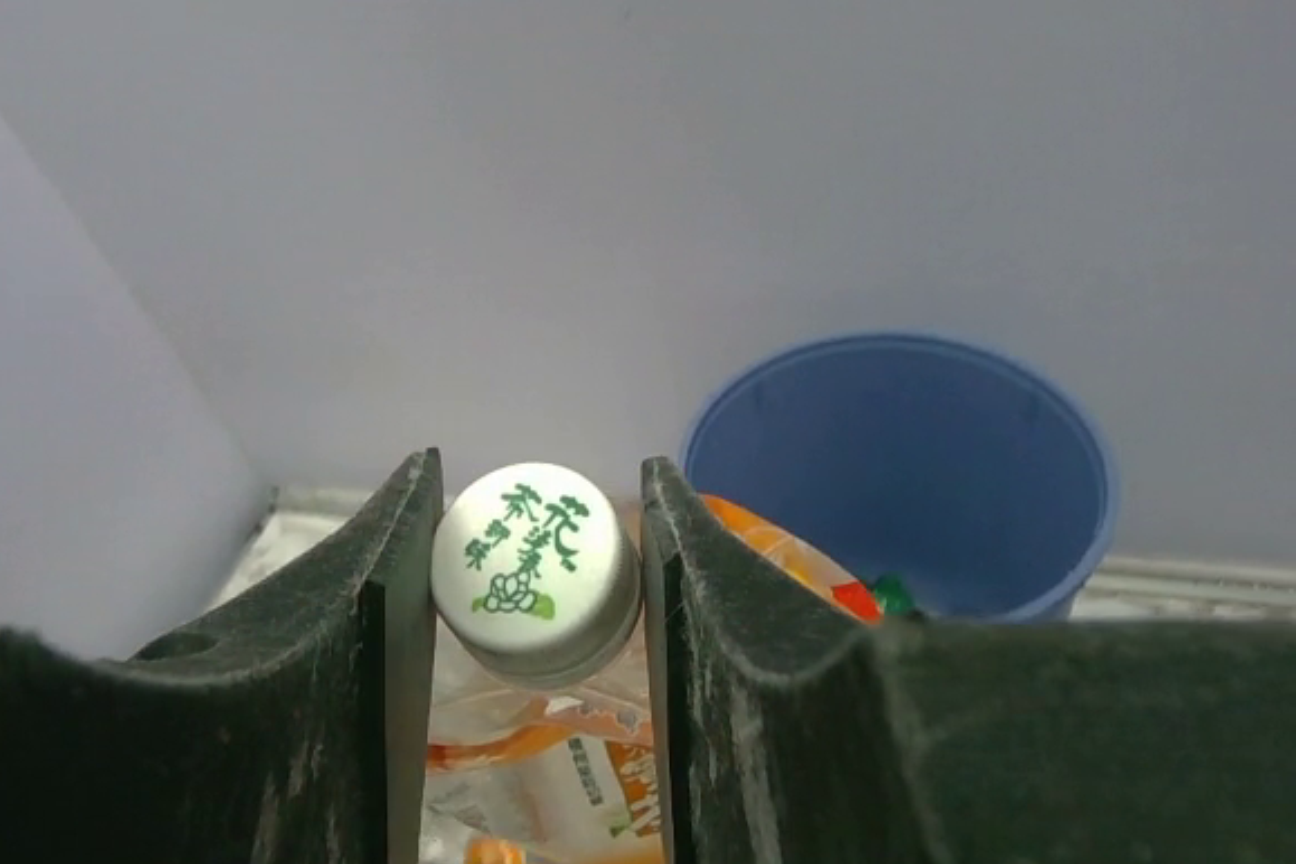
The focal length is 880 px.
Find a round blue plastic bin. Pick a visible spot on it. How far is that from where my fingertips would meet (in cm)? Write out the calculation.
Where the fingertips would meet: pixel (552, 477), depth ≈ 14.9 cm
Round blue plastic bin: pixel (921, 457), depth ≈ 63.6 cm
Ahead = object depth − fingertip depth = 63.6 − 14.9 = 48.7 cm
Right of the fingertips ≈ 24.9 cm
Down from the fingertips ≈ 5.0 cm
Distance = √(ahead² + right² + down²) = √(48.7² + 24.9² + 5.0²) = 54.9 cm
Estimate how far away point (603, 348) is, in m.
0.759
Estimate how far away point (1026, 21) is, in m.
0.495
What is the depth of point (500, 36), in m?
0.593
